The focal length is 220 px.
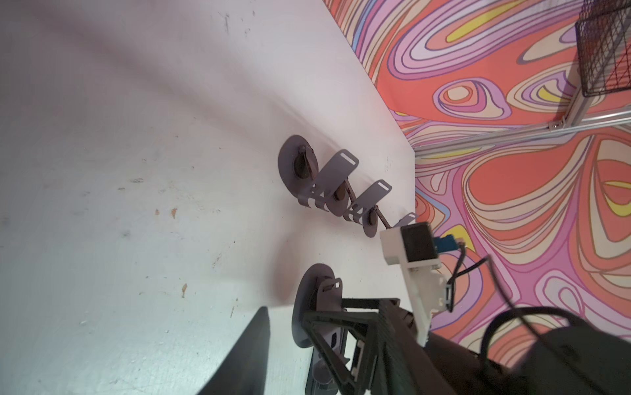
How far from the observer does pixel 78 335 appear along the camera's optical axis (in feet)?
0.464

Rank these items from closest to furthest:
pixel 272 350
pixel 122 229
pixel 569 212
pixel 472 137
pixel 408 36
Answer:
pixel 122 229 < pixel 272 350 < pixel 408 36 < pixel 569 212 < pixel 472 137

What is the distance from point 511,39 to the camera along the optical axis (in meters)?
0.493

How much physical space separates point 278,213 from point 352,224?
0.202m

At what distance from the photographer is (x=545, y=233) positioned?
0.658 meters

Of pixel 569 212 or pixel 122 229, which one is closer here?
pixel 122 229

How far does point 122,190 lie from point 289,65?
25.9 centimetres

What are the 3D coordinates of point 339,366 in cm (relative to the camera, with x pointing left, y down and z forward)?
(-2.0, 14.0, 19.1)

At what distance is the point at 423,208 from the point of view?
2.904 feet

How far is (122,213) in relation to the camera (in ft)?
0.535

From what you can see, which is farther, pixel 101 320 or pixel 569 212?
pixel 569 212

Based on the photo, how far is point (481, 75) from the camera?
58.5cm

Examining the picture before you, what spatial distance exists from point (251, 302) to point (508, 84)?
801 millimetres

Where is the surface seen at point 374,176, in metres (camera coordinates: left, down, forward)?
(-0.144, -0.041, 0.550)

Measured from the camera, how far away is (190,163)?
0.667 ft

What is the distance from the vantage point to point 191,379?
191mm

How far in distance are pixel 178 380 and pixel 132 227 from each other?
124mm
